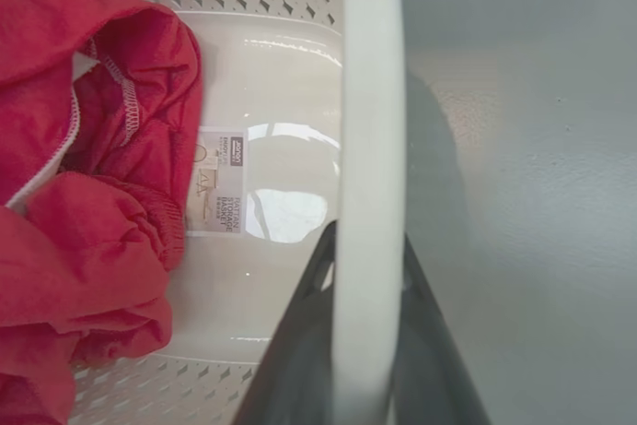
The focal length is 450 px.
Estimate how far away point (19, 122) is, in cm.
19.1
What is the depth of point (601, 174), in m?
0.221
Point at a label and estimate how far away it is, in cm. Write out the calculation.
Position in the image: (214, 212)
Opposite edges: (213, 235), (220, 128)
Span in the image = √((220 − 213)² + (235 − 128)²) = 107 px
Actual span ≈ 6.0 cm
Depth = focal length × actual span ÷ span in the image = 450 × 6.0 ÷ 107 = 25.2 cm
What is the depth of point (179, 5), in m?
0.242
